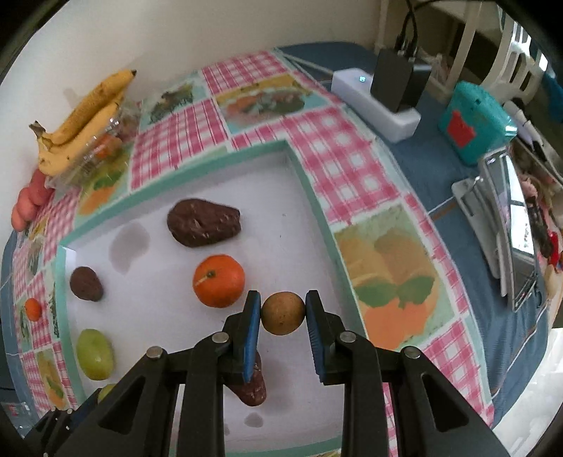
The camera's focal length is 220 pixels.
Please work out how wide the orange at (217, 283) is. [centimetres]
3.4 centimetres
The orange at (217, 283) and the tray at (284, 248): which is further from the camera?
the tray
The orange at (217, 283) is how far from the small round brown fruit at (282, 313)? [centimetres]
4.6 centimetres
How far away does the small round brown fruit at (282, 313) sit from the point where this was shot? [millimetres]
107 millimetres
